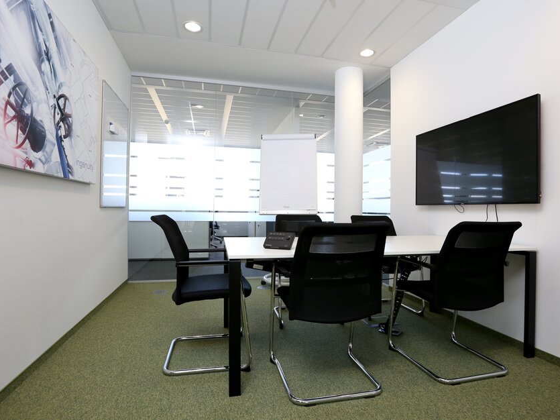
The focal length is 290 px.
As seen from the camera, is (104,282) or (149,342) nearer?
(149,342)

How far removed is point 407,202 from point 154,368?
329 cm

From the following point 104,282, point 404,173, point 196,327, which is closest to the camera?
point 196,327

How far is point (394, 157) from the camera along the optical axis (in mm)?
3972

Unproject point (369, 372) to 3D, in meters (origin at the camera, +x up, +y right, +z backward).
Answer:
(-1.10, 0.60, -1.96)

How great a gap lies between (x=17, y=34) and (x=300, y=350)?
2.77 metres

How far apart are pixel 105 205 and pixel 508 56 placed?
4.12m

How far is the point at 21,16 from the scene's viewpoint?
5.32ft

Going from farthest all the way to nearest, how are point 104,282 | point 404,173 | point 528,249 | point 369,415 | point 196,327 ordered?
point 404,173 > point 104,282 > point 196,327 > point 528,249 > point 369,415

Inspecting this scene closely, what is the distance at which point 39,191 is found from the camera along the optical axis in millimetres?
1877

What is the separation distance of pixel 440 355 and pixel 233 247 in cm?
177

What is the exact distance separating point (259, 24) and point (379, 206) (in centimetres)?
297

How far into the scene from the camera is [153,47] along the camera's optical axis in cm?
353

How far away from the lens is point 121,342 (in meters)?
2.27

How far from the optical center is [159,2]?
2.75 metres

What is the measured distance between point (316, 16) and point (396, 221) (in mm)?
2644

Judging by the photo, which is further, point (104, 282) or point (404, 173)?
point (404, 173)

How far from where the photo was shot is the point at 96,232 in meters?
2.89

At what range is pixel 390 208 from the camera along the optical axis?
13.4 ft

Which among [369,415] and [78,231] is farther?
[78,231]

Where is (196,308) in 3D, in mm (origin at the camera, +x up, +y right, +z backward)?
(-1081, -920, -3091)

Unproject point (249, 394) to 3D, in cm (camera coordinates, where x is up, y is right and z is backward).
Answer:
(-109, -18, -167)

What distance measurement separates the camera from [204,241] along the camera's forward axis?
440 cm
